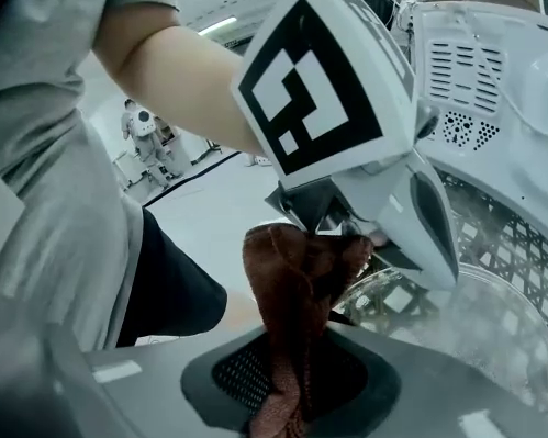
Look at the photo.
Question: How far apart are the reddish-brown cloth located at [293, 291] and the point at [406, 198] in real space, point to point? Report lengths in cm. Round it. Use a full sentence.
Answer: Between the reddish-brown cloth located at [293, 291] and the point at [406, 198], the distance is 10 centimetres.

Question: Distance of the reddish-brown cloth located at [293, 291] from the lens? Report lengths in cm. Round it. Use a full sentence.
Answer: Seen from the camera, the reddish-brown cloth located at [293, 291] lies at a depth of 7 centimetres.

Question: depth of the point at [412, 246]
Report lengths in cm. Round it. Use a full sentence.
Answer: The distance between the lens and the point at [412, 246] is 9 centimetres.

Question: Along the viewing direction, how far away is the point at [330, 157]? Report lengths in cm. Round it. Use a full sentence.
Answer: The point at [330, 157] lies at roughly 7 centimetres from the camera.

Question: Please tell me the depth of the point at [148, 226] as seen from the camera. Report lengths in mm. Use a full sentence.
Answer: From the lens, the point at [148, 226] is about 256 millimetres away.

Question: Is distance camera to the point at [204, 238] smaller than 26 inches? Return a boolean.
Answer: false

